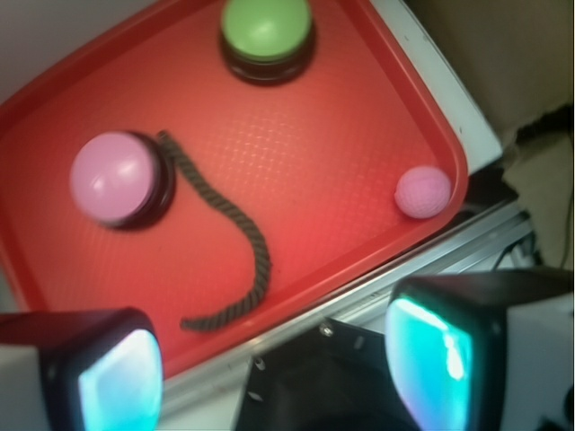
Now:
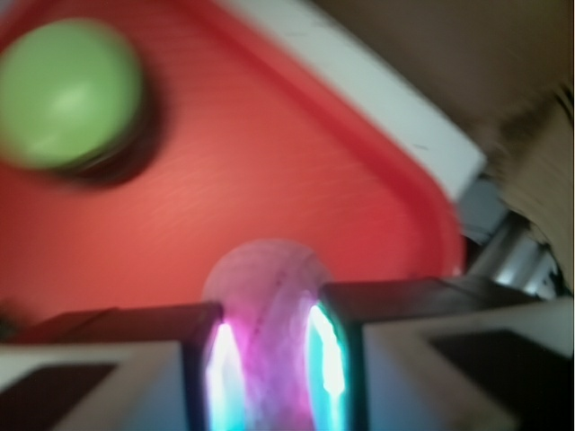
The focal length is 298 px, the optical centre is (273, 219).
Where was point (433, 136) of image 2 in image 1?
[471, 127]
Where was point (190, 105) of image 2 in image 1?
[325, 56]
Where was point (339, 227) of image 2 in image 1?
[390, 158]
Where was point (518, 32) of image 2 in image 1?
[535, 66]
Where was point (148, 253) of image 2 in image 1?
[270, 132]
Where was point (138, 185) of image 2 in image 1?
[279, 91]
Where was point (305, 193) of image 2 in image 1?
[376, 130]
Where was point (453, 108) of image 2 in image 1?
[491, 114]
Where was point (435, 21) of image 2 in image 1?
[490, 51]
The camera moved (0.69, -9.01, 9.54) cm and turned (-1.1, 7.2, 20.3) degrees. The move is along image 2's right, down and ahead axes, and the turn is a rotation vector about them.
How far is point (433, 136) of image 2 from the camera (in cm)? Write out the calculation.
Match in image 1: (471, 127)
Lens distortion: too large to triangulate
Estimated depth ≈ 18.3 cm
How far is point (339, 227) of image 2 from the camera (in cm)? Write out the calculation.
Match in image 1: (390, 158)
Lens distortion: small
With the camera's turn undone = (390, 158) rotated by (1.1, -7.2, -20.3) degrees = (322, 125)
Parallax in y = 125 − 227 = -102 px
Pixels from centre = 125 − 219 = -94 px
Depth = (focal length × move down − pixels from centre × move ahead) / parallax = (298 × (-9.01) − (-94) × 9.54) / (-102) = (-2684.98 − (-896.76)) / (-102) = -1788.22 / (-102) = 17.5 cm
